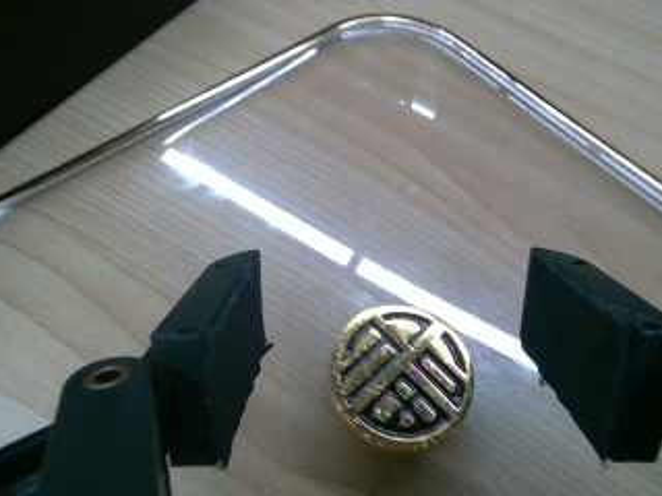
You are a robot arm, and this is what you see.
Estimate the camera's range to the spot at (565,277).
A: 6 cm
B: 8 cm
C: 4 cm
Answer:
B
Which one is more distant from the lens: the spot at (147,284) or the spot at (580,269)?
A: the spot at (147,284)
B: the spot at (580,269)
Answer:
A
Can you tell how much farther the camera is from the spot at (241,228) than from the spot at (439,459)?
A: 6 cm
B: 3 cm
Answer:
B
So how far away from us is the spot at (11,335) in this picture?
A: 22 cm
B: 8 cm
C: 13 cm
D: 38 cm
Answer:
C
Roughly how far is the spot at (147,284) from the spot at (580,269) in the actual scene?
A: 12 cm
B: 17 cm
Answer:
A
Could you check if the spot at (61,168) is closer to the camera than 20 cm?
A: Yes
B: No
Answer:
A
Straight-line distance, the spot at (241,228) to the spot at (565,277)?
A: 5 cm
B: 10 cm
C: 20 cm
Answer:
B
